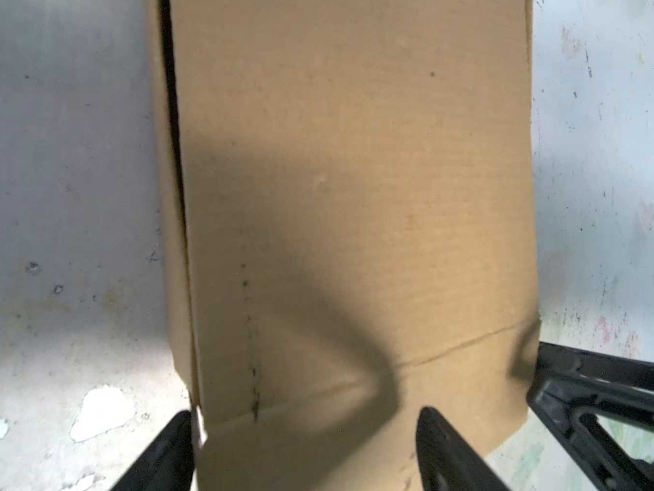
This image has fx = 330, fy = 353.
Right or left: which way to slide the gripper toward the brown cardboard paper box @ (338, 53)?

right

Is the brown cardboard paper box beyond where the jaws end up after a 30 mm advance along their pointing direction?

yes

